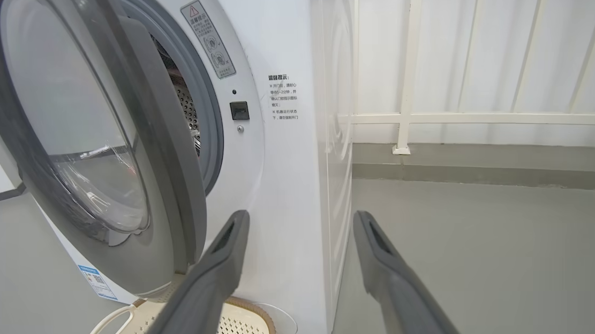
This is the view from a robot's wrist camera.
Input: distance from camera to point (285, 303)?
Output: 17 inches
Input: How much distance separates the camera from point (10, 273)?
Output: 30 inches
Input: What is the depth value of point (518, 107)?
Output: 42 inches
Input: Give the depth of point (348, 303) relative to the camera.
Output: 23 inches
Input: Is point (475, 139) nearer the camera than point (118, 23) is?
Output: No
